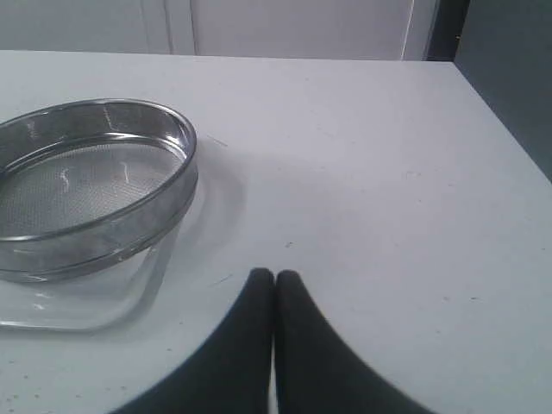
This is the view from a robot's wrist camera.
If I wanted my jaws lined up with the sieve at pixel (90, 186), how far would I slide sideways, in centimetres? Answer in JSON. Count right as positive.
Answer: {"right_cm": -17.4}
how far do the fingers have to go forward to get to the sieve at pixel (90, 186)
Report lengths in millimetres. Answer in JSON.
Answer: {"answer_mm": 290}
